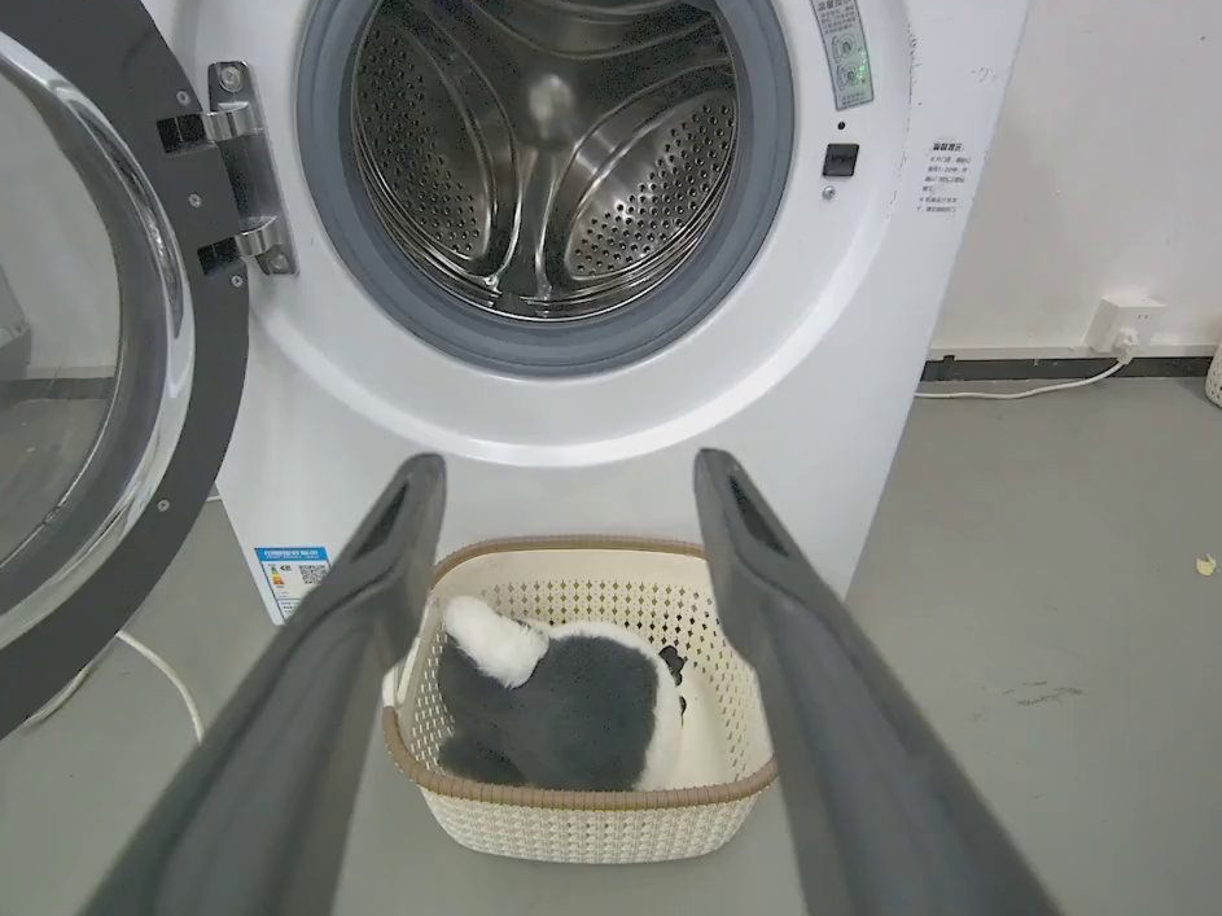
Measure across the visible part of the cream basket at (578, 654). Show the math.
True size: about 25.4 cm
Edge pixels: (578, 538), (578, 862)
Size in pixels = 862 - 538 = 324 px
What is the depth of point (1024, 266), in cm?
102.6
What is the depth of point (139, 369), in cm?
34.8
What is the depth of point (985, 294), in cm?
105.0
